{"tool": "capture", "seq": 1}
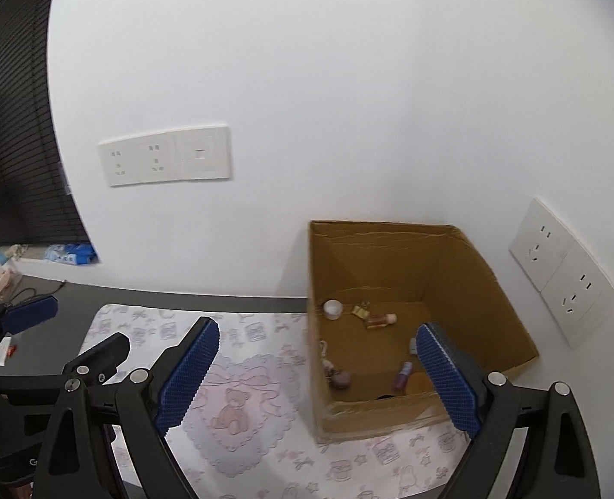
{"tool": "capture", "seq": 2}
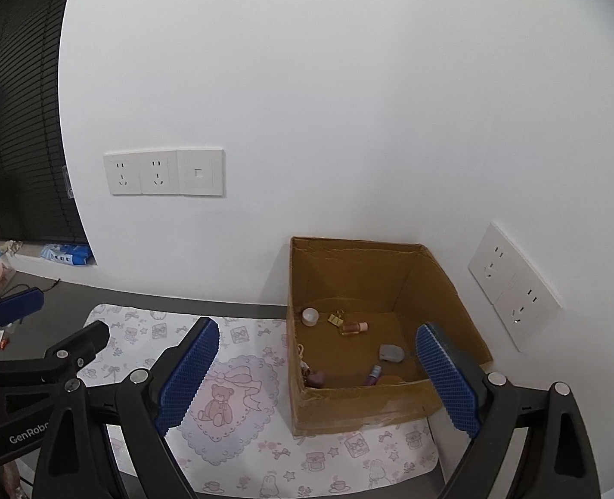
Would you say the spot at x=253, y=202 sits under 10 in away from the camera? Nope
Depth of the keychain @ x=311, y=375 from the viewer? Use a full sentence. The z-distance from the camera to the keychain @ x=311, y=375 is 18.1 in.
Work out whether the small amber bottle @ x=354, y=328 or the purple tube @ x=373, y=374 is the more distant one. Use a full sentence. In this photo, of the small amber bottle @ x=354, y=328 and the purple tube @ x=373, y=374, the more distant one is the small amber bottle.
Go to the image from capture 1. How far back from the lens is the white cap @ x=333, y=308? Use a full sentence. The depth of the white cap @ x=333, y=308 is 20.3 in.
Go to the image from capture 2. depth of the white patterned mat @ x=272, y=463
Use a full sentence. The white patterned mat @ x=272, y=463 has a depth from the camera of 13.3 in.
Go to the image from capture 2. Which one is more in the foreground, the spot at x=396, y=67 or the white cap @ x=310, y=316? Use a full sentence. Looking at the spot at x=396, y=67 and the white cap @ x=310, y=316, what sits nearer the lens is the spot at x=396, y=67.
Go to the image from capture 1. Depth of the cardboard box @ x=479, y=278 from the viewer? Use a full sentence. Measured from the camera, the cardboard box @ x=479, y=278 is 14.2 in away.
